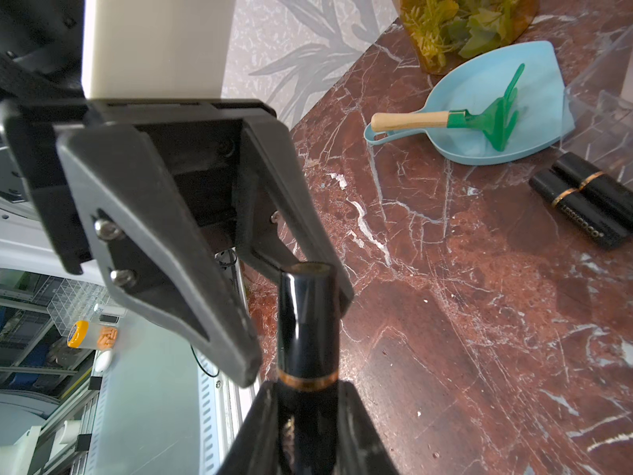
Could you estimate how far the spot at (92,160) is from the camera, in centimetres? -> 7.1 cm
Tell me how far it is between the blue dustpan at (469,82) and the green rake at (497,119). Measure in centimetres. -> 8.0 cm
Please report the distance between the lens and the green rake at (497,119). Measure in centimetres. -> 30.4 cm
From where this photo was taken, how far away is the black lipstick at (304,304), in centimetres? -> 7.5 cm
Depth difference? the spot at (568,216) vs. the spot at (290,183). Measure in centimetres. -> 12.9 cm
Is the blue dustpan at (469,82) out past 62 cm from the camera? Write 1 for yes and 0 for no. -> 0
What's the 3D distance the black lipstick at (304,304) to the spot at (323,339), in centimetres? -> 1.1 cm
